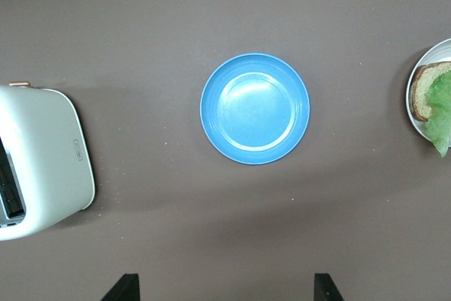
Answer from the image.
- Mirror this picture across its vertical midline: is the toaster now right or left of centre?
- right
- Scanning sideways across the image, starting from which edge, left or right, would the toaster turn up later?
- right
